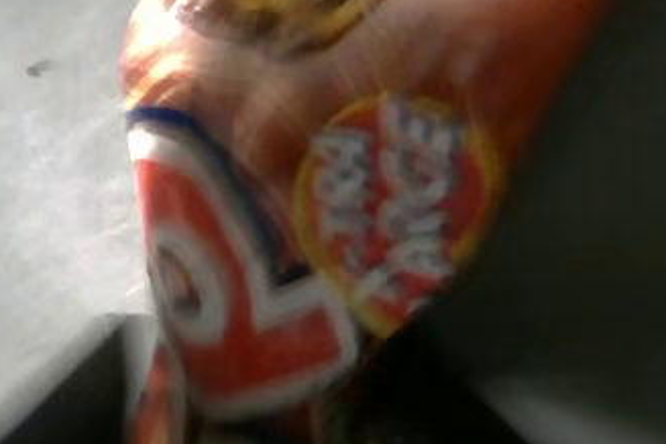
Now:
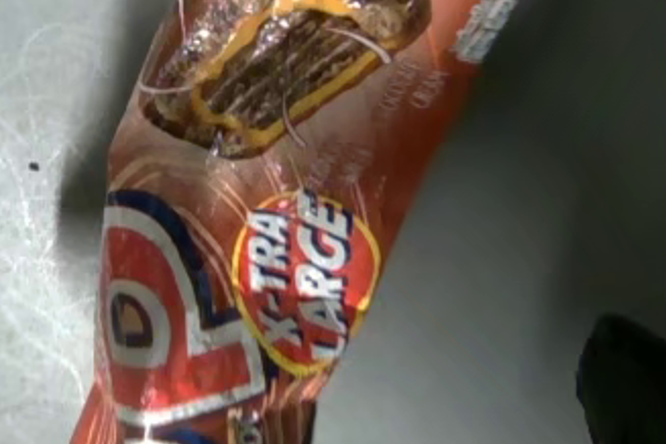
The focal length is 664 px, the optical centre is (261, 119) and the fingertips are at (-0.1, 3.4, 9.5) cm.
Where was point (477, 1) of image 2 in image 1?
out of view
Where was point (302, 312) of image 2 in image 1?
[392, 260]
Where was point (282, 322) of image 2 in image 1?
[367, 276]
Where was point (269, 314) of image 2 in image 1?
[348, 269]
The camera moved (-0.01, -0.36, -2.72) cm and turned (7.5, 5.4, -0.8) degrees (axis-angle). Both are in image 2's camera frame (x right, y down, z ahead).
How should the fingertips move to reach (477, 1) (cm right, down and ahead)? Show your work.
Same point in image 1: out of view, so can't triangulate
Depth ≈ 8.6 cm
Right of the camera = (x - centre x) × depth / focal length = (477 - 261) × 8.6 / 664 = 2.8 cm
Down from the camera = (y - centre y) × depth / focal length = (1 - 119) × 8.6 / 664 = -1.5 cm
Offset = (right, down, depth) - fingertips = (2.8, -1.5, 8.6) - (-0.1, 3.4, 9.5) = (2.9, -4.9, -0.9) cm
If I closed now, would that point be between the fingertips? no
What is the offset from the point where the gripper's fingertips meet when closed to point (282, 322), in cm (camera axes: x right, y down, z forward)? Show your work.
Same point in image 1: (367, 276)
Lens distortion: small
Without the rotation = (367, 276) rotated by (-7.5, -5.4, 0.8) degrees = (304, 370)
Disparity in y = 370 - 322 = 48 px
Pixels from centre = 370 - 119 = 251 px
Depth = (focal length × move down - pixels from centre × move ahead) / disparity = (664 × (-0.36) - 251 × (-2.72)) / 48 = (-239.04 - (-682.72)) / 48 = 443.68 / 48 = 9.2 cm
Right of the camera = (x - centre x) × depth / focal length = (282 - 261) × 9.2 / 664 = 0.3 cm
Down from the camera = (y - centre y) × depth / focal length = (322 - 119) × 9.2 / 664 = 2.8 cm
Offset = (right, down, depth) - fingertips = (0.3, 2.8, 9.2) - (-0.1, 3.4, 9.5) = (0.4, -0.6, -0.3) cm
If I closed now, would that point be between the fingertips? yes
